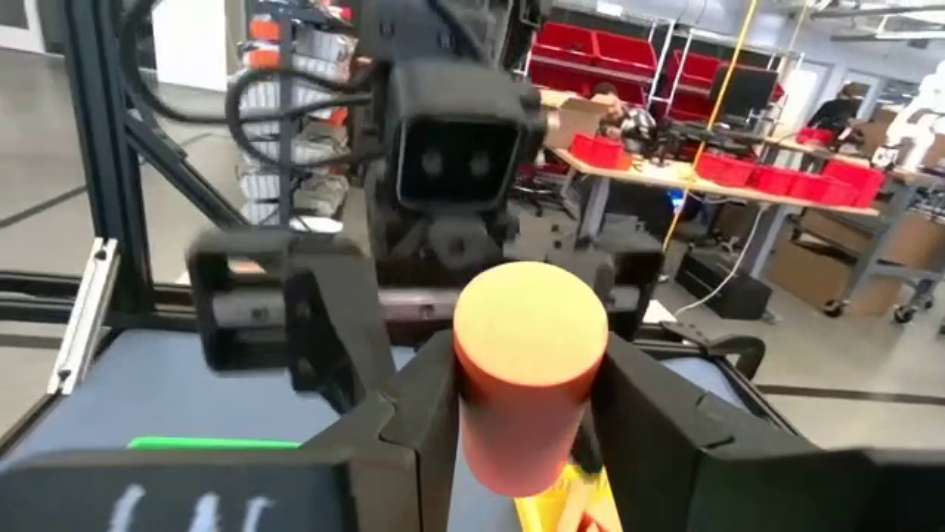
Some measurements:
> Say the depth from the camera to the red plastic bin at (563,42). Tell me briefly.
I'd estimate 155.6 inches.
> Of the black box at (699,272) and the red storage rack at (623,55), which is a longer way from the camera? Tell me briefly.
Farther: the red storage rack
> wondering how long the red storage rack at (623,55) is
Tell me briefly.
I'd say 21.7 inches.
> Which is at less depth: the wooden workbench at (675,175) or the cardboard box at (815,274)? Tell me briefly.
The wooden workbench is nearer.
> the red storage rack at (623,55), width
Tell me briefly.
Approximately 11.4 inches.
